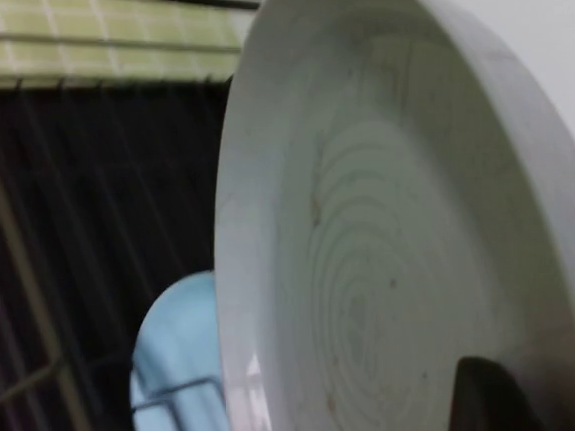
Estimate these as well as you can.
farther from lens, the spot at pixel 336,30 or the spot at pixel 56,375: the spot at pixel 56,375
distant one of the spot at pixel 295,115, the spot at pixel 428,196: the spot at pixel 295,115
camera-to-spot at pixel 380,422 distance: 18 cm
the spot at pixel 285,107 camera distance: 19 cm
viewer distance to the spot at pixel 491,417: 9 cm
